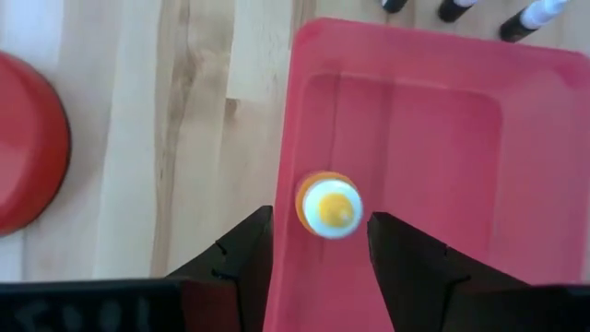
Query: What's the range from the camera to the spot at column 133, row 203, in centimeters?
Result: 23.0
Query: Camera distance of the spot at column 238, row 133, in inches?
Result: 9.2
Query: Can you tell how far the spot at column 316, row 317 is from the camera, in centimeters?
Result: 23.4
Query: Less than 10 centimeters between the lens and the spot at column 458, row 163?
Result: no
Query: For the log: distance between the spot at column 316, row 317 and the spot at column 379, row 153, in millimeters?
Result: 138
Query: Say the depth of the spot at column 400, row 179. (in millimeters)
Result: 236
